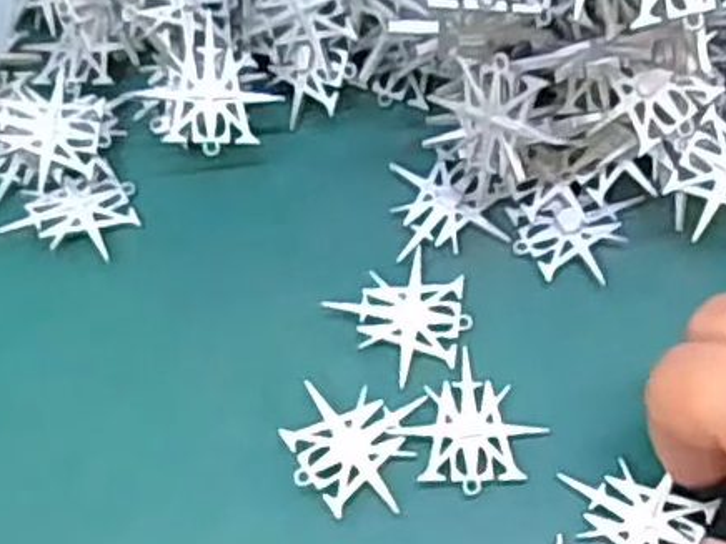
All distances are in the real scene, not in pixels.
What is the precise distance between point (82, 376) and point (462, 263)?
11.5cm

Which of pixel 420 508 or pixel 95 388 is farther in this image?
pixel 95 388

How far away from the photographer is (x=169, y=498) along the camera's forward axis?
27.0 cm

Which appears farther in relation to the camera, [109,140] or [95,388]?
[109,140]

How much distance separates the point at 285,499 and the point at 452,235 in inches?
3.63

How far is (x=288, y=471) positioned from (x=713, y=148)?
0.481 feet

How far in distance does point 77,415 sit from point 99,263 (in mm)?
47

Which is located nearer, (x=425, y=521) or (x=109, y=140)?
(x=425, y=521)

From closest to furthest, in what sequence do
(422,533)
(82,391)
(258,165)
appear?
(422,533)
(82,391)
(258,165)

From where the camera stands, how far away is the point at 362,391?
0.910 ft

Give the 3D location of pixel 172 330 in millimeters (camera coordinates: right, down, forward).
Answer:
(-55, 17, 294)

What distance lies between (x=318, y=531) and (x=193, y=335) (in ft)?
0.228

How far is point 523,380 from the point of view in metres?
0.278

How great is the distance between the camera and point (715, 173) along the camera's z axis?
275mm

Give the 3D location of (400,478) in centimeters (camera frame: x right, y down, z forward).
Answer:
(1.0, 5.5, 26.6)

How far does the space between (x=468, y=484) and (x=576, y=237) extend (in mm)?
81

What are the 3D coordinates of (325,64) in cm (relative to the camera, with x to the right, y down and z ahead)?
(-1.1, -6.4, 31.3)

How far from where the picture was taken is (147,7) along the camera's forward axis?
0.303 meters

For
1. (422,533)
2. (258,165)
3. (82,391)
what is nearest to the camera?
(422,533)

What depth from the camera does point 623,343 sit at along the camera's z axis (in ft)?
0.920

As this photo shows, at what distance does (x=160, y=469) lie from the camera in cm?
27.4

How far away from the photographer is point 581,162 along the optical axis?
0.976 ft

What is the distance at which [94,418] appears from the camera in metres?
0.284
